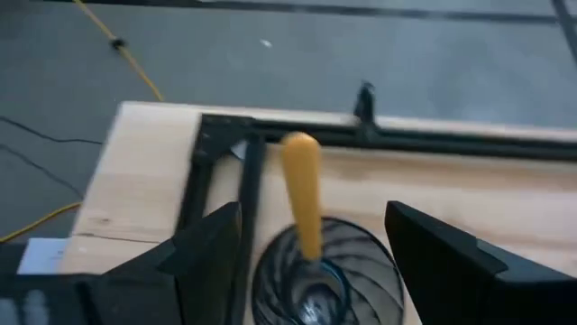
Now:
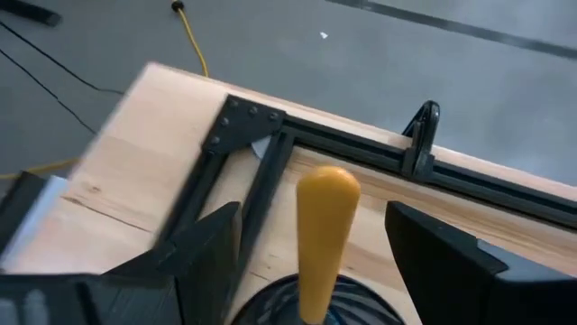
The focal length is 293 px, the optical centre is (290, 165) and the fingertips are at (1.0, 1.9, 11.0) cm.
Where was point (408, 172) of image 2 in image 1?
[362, 142]
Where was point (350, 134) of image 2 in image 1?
[308, 123]
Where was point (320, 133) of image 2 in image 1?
[284, 127]
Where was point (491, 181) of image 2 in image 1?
[428, 134]
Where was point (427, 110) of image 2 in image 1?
[365, 91]
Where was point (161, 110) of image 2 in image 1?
[146, 140]
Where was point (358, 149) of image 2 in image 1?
[318, 133]
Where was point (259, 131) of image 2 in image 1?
[235, 137]
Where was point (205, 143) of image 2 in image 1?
[193, 157]
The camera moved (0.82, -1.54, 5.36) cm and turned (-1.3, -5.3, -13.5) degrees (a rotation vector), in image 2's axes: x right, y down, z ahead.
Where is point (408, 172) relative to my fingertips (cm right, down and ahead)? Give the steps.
In image 1: (362, 142)
Lens distortion: small
Without the rotation = (362, 142) rotated by (1.3, 5.3, 13.5) degrees = (396, 156)
Shift in y = 156 − 172 = -16 px
Pixels from centre = 156 − 165 = -9 px
Depth = (focal length × move down − pixels from centre × move ahead) / shift = (293 × (-1.54) − (-9) × 5.36) / (-16) = (-451.22 − (-48.24)) / (-16) = -402.98 / (-16) = 25.2 cm
Right of the camera = (x − centre x) × depth / focal length = (408 − 290) × 25.2 / 293 = 10.1 cm
Down from the camera = (y − centre y) × depth / focal length = (172 − 165) × 25.2 / 293 = 0.6 cm
Offset = (right, down, depth) − fingertips = (10.1, 0.6, 25.2) − (1.0, 1.9, 11.0) = (9.1, -1.3, 14.2) cm
Between the fingers? no
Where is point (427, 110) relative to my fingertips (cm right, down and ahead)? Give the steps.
In image 1: (365, 91)
Lens distortion: small, but the point shifts too little to triangulate reliably
Depth by eye ≈ 26.8 cm
Right of the camera ≈ 12.7 cm
Down from the camera ≈ -5.0 cm
Offset = (right, down, depth) − fingertips = (12.7, -5.0, 26.8) − (1.0, 1.9, 11.0) = (11.7, -6.9, 15.8) cm
Between the fingers? no
